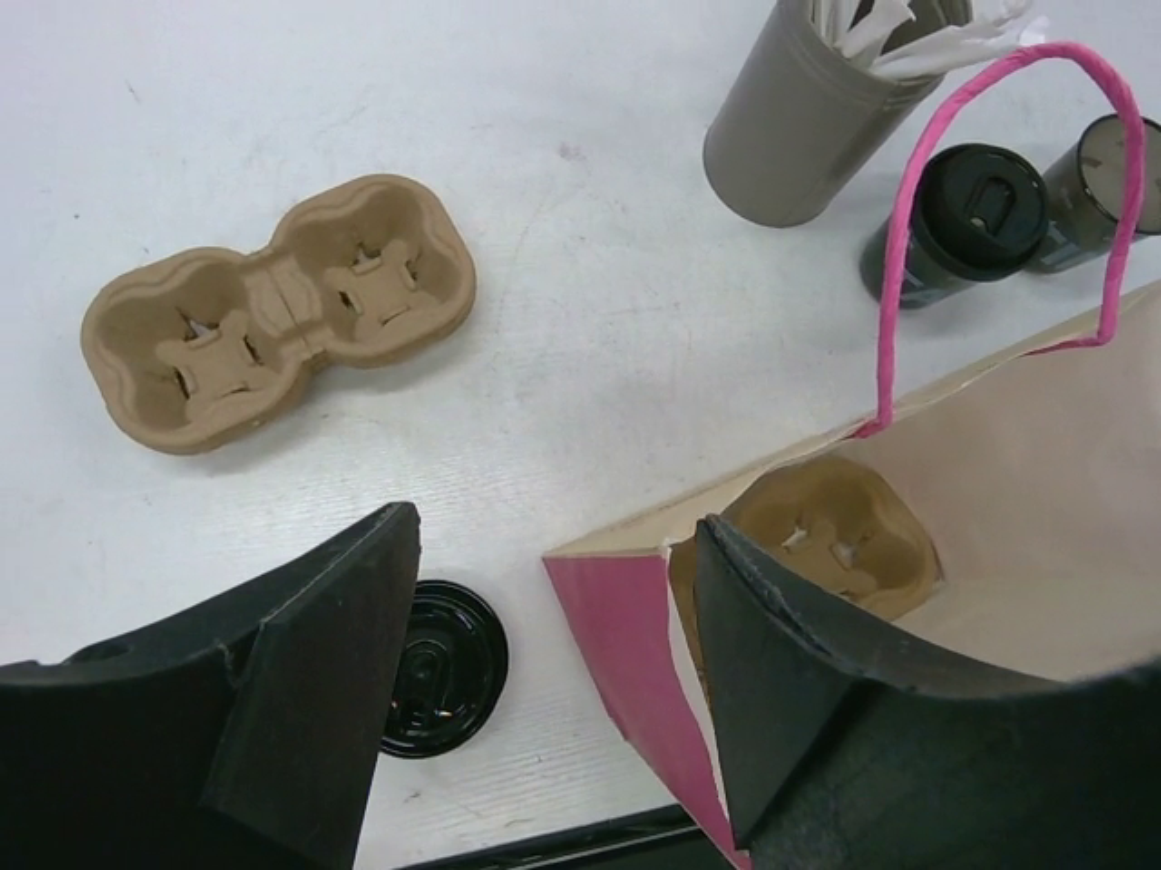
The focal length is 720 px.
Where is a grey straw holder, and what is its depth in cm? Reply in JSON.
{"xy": [808, 109], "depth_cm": 41.0}
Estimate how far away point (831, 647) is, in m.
0.078
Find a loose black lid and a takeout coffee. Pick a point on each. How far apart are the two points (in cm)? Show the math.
Loose black lid: at (436, 666), depth ≈ 40.3 cm
Takeout coffee: at (962, 222), depth ≈ 41.6 cm
Gap across the image ≈ 40.0 cm
Depth gap = 41.6 − 40.3 = 1.3 cm
Distance = √(gap across the image² + depth gap²) = √(40.0² + 1.3²) = 40.0 cm
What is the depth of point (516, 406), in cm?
46.7
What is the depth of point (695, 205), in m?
0.517
